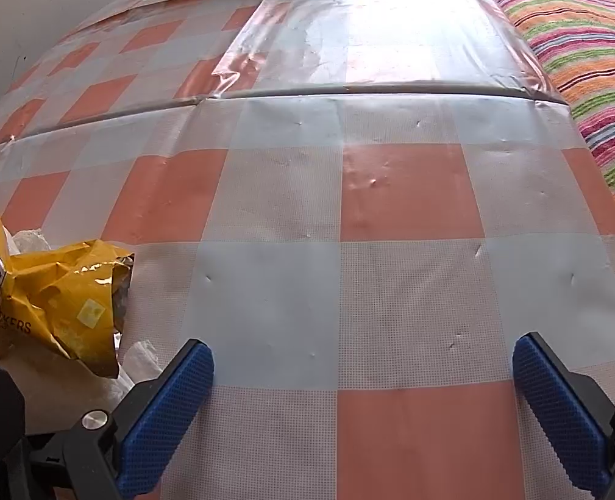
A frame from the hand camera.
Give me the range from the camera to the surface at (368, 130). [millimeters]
approximately 176 mm
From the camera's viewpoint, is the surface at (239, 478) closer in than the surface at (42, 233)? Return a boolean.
true
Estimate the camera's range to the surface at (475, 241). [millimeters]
approximately 134 mm
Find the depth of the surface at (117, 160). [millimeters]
approximately 194 mm
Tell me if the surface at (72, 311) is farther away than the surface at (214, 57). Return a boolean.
false
